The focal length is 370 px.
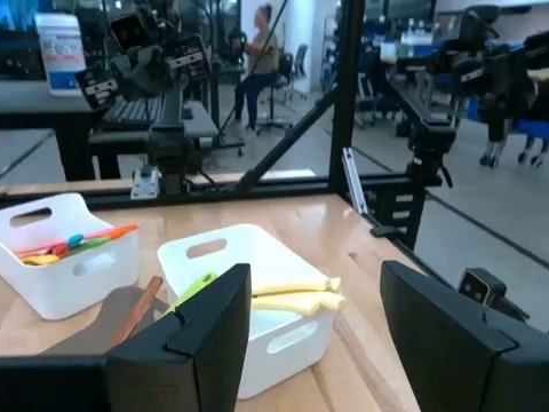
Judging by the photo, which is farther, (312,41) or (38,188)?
(312,41)

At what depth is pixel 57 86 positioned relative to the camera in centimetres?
110.5

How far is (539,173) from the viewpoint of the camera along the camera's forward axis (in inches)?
150.87

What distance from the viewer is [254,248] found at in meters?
0.53

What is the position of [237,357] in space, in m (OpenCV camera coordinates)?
(-0.009, 0.035, 0.086)

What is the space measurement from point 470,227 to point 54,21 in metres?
2.71

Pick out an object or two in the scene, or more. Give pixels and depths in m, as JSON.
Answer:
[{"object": "trays", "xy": [287, 345], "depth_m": 0.352}]

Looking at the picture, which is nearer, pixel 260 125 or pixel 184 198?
pixel 184 198

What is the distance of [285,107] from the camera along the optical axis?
560.4 centimetres

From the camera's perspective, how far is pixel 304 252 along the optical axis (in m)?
0.61

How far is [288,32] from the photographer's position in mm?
5582

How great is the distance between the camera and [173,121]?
737 mm

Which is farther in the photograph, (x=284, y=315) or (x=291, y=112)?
(x=291, y=112)

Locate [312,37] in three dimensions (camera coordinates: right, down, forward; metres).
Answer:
(0.584, -2.567, 5.637)

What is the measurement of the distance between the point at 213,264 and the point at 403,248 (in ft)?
1.08

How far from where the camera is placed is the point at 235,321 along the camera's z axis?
84 millimetres

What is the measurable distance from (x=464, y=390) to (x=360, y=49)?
30.40 inches

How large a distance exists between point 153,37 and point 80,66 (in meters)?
0.72
